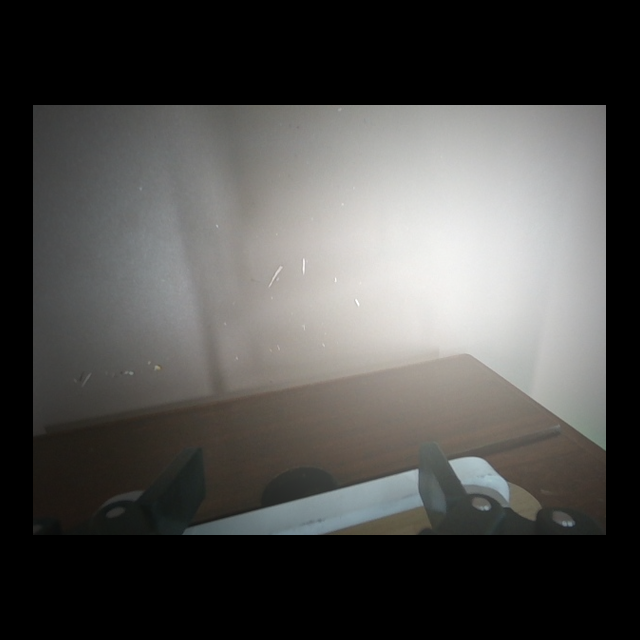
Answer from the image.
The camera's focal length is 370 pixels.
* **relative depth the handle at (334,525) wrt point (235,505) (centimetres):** -4.7
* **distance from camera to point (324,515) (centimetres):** 14.1
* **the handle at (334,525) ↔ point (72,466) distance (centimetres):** 17.5
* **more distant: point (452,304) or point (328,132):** point (452,304)
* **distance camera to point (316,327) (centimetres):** 27.8
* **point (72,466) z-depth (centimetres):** 22.2
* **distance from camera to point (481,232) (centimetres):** 28.5
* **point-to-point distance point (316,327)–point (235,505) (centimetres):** 13.4
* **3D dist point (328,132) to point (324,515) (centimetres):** 21.6
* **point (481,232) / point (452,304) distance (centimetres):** 6.0
